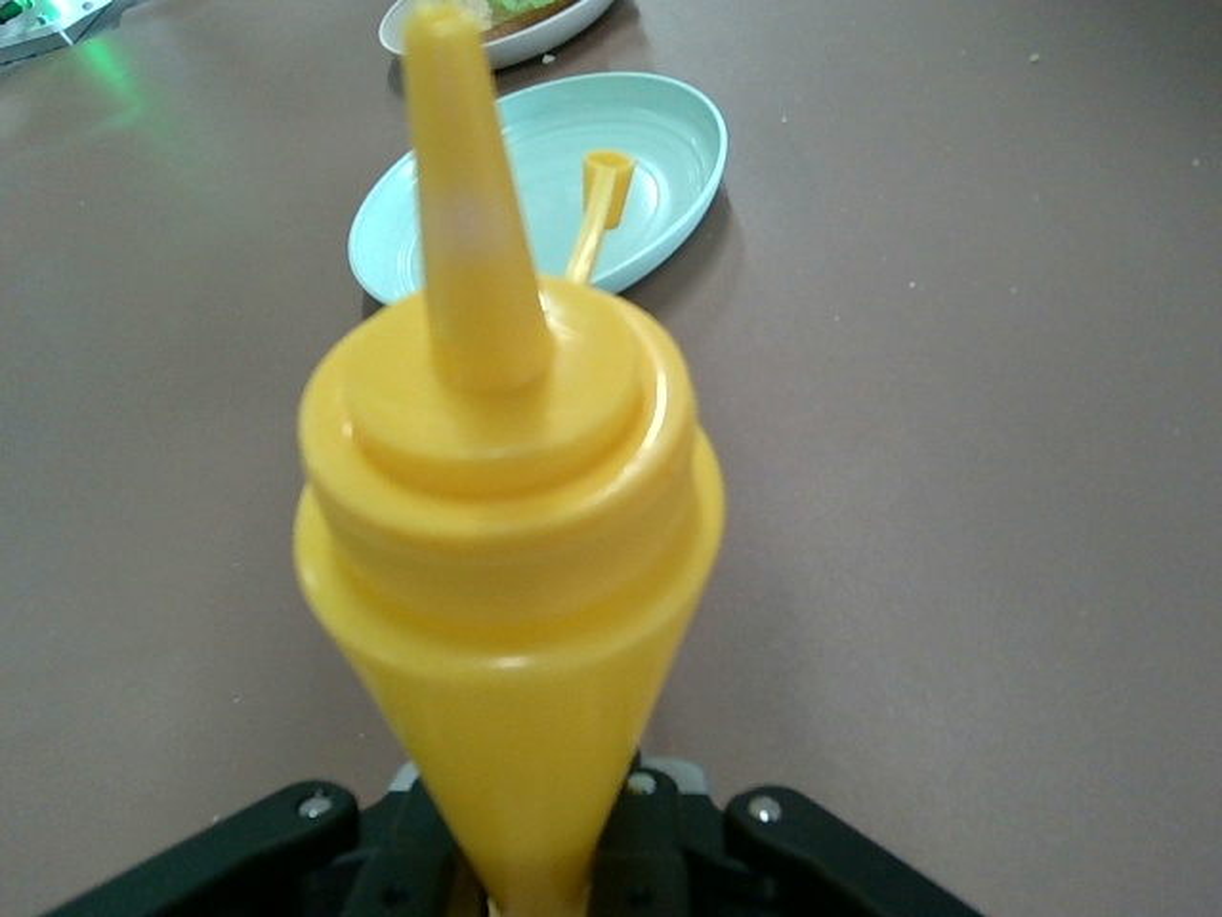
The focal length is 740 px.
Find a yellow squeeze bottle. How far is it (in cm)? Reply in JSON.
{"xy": [510, 511], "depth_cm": 6.0}
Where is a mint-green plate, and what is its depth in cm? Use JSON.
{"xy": [663, 123], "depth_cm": 39.4}
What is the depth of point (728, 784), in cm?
20.3
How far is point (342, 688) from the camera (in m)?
0.253
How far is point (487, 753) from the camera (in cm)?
7.5
